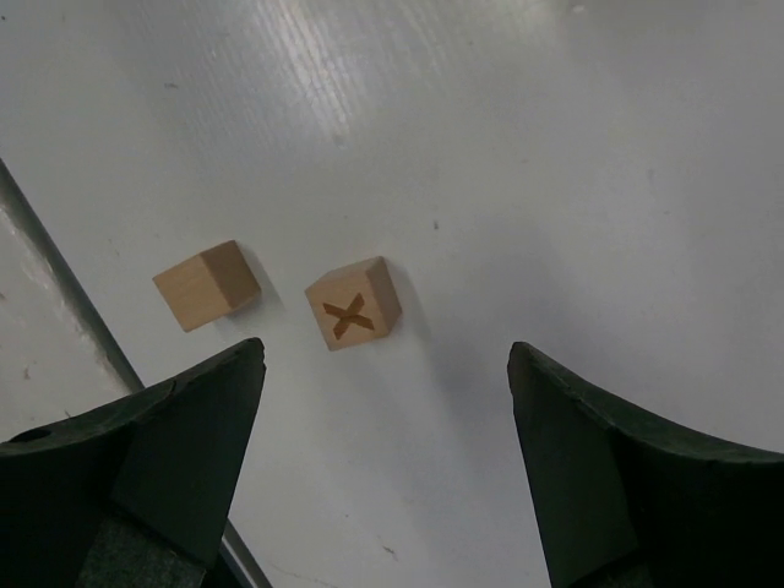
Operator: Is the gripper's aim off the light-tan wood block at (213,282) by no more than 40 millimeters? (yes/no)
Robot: No.
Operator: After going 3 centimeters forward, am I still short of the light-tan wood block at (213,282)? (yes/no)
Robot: Yes.
